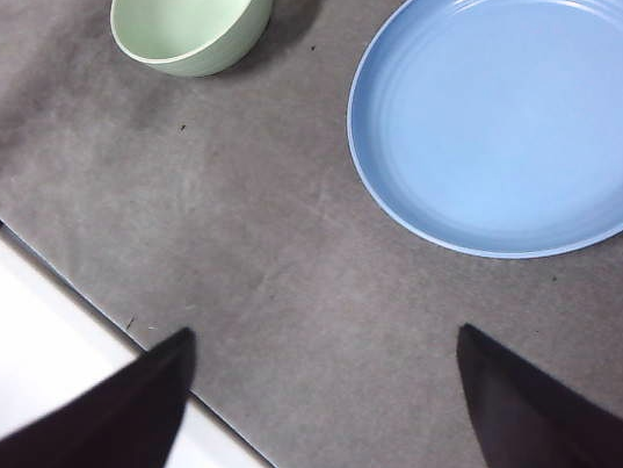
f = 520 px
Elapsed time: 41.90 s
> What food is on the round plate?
There is no food on the plate; it is empty.
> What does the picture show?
A blue plate and a pale green bowl sit on a mottled grey-brown surface, with two dark, blurry gripper fingers at the bottom edge.
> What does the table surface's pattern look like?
Mottled, like stone or concrete
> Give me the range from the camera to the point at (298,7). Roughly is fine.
The point at (298,7) sits about 42 cm away.
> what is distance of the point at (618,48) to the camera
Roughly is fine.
I'd say 31 cm.
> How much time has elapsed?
41.90 s
